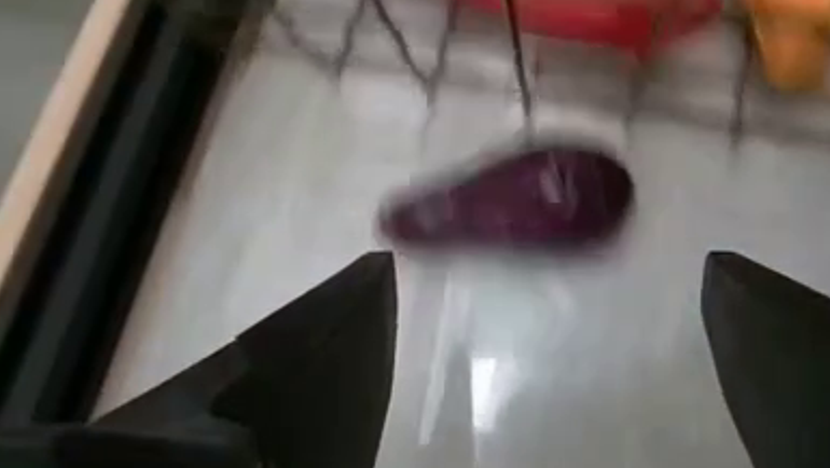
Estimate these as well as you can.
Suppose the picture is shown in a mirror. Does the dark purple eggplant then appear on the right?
no

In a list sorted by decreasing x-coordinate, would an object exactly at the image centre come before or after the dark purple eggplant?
after

